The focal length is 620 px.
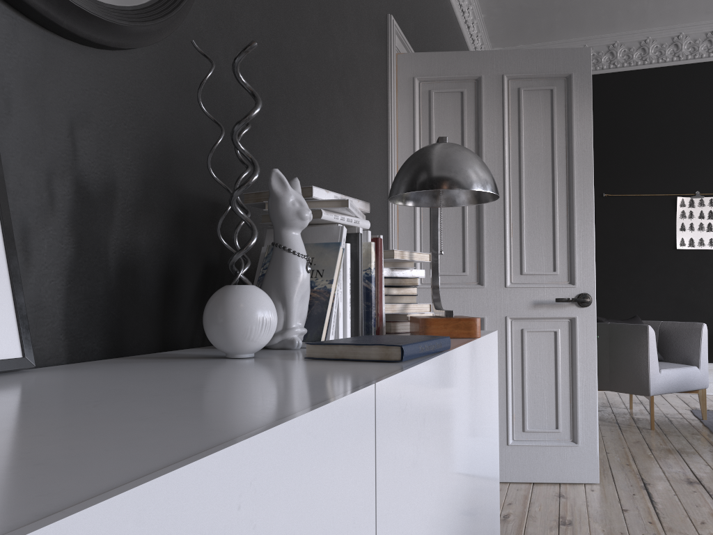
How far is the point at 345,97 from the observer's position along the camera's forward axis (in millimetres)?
2660

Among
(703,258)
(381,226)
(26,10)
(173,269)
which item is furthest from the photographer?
(703,258)

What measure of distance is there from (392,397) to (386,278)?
1.22 m

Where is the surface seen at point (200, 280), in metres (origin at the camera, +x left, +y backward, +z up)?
(0.40, -1.58, 0.00)

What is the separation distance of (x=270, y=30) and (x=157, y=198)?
2.80ft

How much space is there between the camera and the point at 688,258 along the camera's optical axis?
6.57 meters

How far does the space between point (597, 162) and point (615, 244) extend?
3.09ft

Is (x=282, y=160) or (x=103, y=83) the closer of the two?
(x=103, y=83)

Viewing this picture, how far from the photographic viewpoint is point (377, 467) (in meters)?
0.77

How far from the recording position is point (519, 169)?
134 inches

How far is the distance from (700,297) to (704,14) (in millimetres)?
2912

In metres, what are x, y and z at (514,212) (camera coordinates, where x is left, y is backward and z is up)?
(-0.87, -3.41, 0.37)

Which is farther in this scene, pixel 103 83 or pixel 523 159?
pixel 523 159

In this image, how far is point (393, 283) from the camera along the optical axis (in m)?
2.06

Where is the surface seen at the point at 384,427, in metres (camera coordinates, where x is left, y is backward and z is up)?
(-0.04, -0.81, -0.19)

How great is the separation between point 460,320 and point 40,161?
110cm

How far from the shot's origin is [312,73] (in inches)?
90.8

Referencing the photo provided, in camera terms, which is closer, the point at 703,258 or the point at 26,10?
the point at 26,10

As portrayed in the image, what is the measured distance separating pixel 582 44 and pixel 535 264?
459 centimetres

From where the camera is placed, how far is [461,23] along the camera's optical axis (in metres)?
5.65

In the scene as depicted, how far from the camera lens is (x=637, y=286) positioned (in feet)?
22.0

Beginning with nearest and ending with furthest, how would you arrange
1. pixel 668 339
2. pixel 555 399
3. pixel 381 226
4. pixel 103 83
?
pixel 103 83, pixel 381 226, pixel 555 399, pixel 668 339

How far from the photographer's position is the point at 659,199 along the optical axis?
668 centimetres
